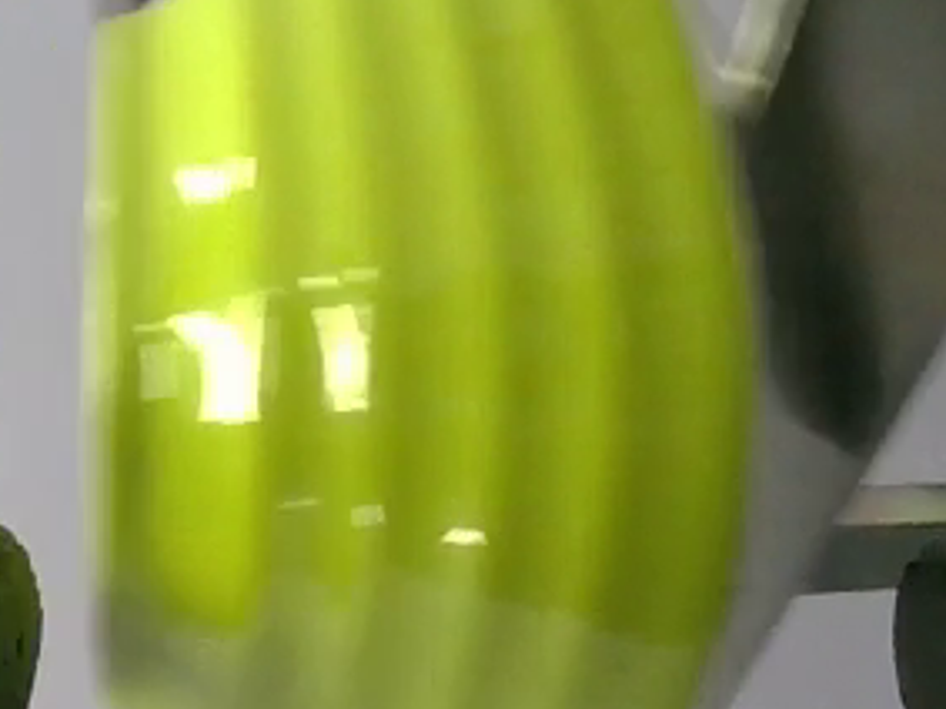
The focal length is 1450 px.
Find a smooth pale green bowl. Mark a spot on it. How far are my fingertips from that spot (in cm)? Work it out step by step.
Where the fingertips would meet: pixel (463, 557), depth ≈ 14.9 cm
Smooth pale green bowl: pixel (419, 252), depth ≈ 11.6 cm
Ahead = object depth - fingertip depth = 11.6 - 14.9 = -3.3 cm
Right of the fingertips ≈ -0.3 cm
Down from the fingertips ≈ -2.8 cm
Total distance = √(ahead² + right² + down²) = √((-3.3)² + (-0.3)² + (-2.8)²) = 4.3 cm
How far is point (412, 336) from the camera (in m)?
0.115
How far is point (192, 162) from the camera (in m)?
0.124
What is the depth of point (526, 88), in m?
0.119
